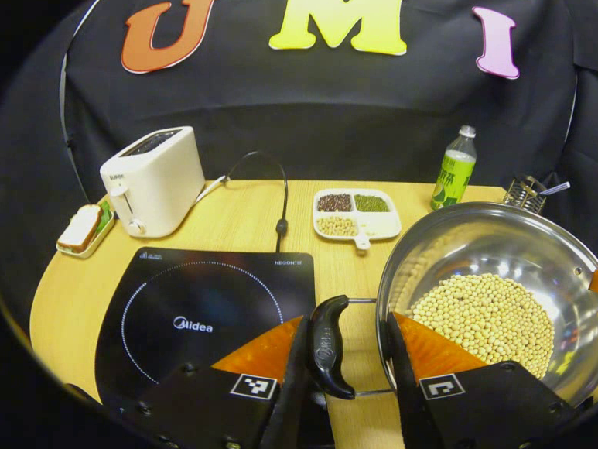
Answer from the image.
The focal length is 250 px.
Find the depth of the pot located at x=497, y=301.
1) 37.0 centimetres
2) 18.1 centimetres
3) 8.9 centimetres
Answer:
2
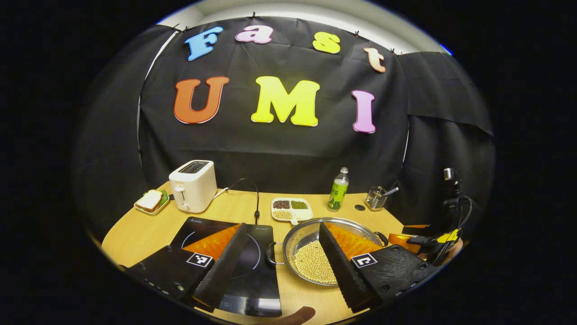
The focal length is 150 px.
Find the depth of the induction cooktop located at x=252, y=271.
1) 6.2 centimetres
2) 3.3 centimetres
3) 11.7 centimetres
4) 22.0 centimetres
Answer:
4
